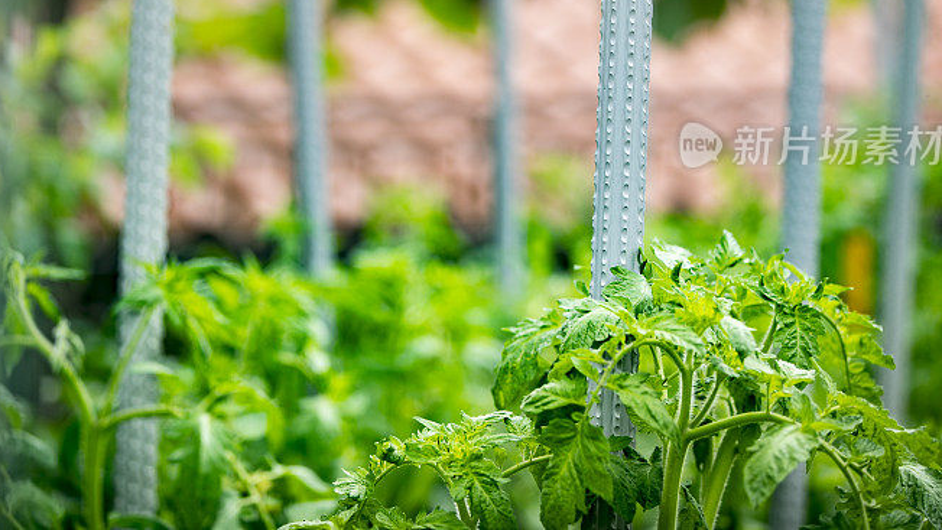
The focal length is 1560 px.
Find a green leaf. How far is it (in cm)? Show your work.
Pixel: (572, 470)
Edge pixels: (562, 529), (582, 415)
Span in pixels = √((582 - 562)² + (529 - 415)²) = 116 px
Actual span ≈ 6.2 cm
Depth = focal length · actual span / span in pixels = 1560 · 6.2 / 116 = 83.4 cm
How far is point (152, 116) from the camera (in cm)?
106.1
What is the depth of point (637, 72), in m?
0.910
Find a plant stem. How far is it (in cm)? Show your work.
Pixel: (81, 407)
Edge pixels: (20, 272), (104, 529)
Span in pixels = √((104 - 20)² + (529 - 272)²) = 270 px
Actual span ≈ 17.3 cm
Depth = focal length · actual span / span in pixels = 1560 · 17.3 / 270 = 100.0 cm
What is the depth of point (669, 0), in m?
2.246
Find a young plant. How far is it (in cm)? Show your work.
Pixel: (684, 407)
Edge pixels: (337, 483), (874, 384)
Span in pixels = √((874 - 337)² + (483 - 384)²) = 546 px
Actual span ≈ 30.3 cm
Depth = focal length · actual span / span in pixels = 1560 · 30.3 / 546 = 86.6 cm
